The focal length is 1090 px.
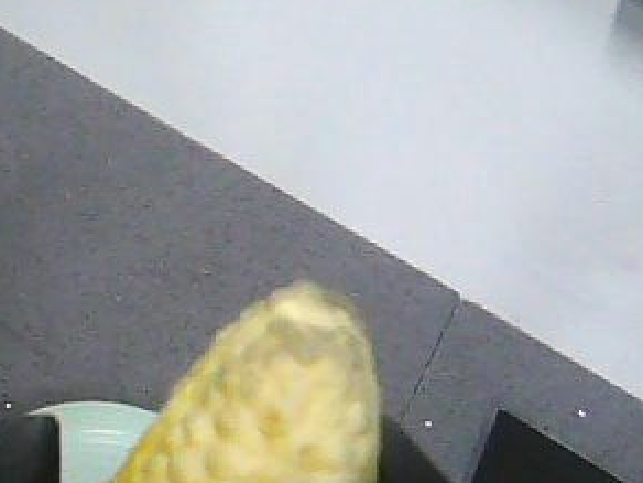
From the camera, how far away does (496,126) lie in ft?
2.806

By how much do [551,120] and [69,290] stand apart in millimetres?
380

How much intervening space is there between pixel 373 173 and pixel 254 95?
11.9 centimetres

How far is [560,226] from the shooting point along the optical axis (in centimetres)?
88.0

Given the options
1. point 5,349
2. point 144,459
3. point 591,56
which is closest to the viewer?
point 144,459

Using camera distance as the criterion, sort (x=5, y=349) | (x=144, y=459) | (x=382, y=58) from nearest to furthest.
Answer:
(x=144, y=459)
(x=5, y=349)
(x=382, y=58)

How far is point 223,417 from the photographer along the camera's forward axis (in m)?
0.103

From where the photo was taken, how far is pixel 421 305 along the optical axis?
0.911m

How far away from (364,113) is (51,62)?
0.957 feet

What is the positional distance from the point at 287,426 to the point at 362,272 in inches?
32.01

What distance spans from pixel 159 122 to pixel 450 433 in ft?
1.213

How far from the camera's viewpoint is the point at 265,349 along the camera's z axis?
0.107m

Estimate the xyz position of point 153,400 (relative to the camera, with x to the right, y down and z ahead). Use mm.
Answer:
(-114, 108, 728)

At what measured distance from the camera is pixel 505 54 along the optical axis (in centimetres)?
82.2

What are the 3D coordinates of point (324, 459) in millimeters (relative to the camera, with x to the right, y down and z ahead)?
(0, 20, 102)

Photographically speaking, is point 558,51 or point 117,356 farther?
point 558,51

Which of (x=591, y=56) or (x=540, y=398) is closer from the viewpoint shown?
(x=591, y=56)

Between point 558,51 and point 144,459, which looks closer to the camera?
point 144,459

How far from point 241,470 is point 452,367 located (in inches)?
30.84

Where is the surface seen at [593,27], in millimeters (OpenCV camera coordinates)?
(190, -151, 790)

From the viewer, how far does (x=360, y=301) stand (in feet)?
2.903

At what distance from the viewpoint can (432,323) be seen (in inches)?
35.45

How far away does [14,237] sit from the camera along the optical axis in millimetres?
788
